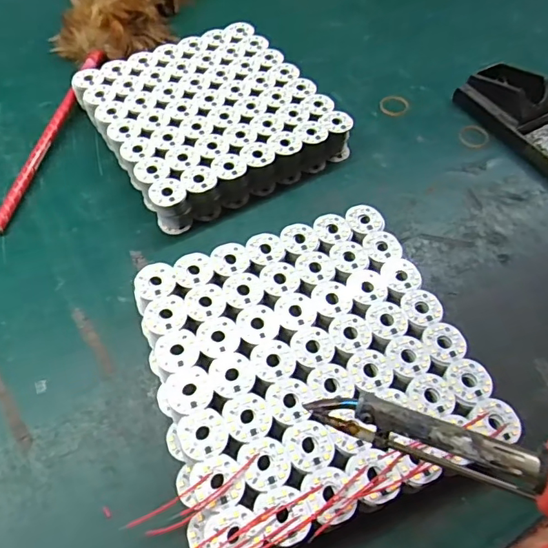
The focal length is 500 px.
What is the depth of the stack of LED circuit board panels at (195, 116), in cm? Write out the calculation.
Opposite edges: (121, 167), (312, 81)
Physical size ≈ 21.7 cm
Size in the image = √((312 - 121)² + (167 - 81)²) = 209 px
Depth = focal length × physical size / size in the image = 500 × 21.7 / 209 = 51.9 cm
